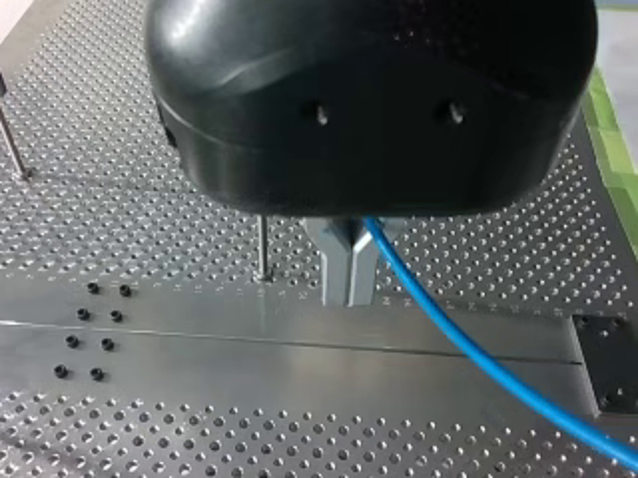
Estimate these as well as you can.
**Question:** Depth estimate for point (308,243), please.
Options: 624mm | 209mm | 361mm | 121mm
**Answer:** 624mm

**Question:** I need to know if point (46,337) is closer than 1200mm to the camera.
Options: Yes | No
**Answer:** Yes

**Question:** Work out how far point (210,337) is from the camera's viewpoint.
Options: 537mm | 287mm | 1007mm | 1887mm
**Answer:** 537mm

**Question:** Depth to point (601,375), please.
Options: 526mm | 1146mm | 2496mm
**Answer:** 526mm

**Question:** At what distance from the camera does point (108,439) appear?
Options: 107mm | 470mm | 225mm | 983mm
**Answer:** 470mm

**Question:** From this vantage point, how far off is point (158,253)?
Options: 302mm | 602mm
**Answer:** 602mm

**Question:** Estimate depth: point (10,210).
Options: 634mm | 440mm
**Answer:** 634mm

